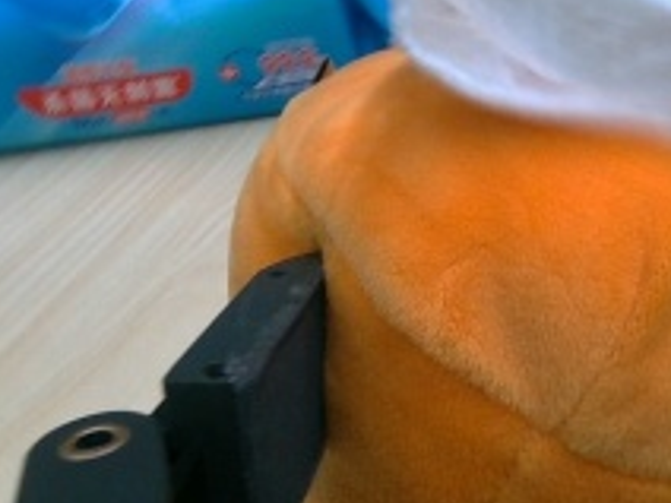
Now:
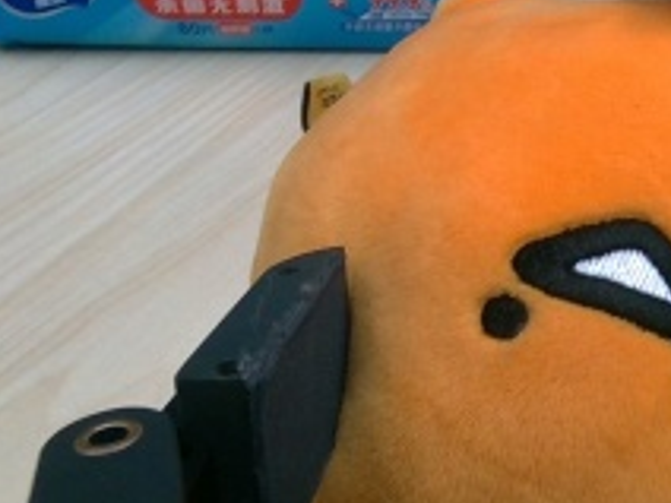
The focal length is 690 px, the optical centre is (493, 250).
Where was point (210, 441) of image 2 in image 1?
on the gripper
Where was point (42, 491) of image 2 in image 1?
on the gripper
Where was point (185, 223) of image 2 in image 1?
[86, 336]
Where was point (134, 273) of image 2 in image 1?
[34, 400]
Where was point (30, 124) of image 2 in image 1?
out of view
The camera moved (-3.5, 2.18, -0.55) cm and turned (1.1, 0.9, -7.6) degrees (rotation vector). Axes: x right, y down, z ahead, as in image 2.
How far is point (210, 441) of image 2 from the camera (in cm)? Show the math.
Same point in image 1: it moves with the camera, so can't triangulate
Depth by eye ≈ 6.3 cm
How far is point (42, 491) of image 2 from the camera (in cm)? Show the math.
Same point in image 1: it moves with the camera, so can't triangulate
Depth by eye ≈ 5.4 cm
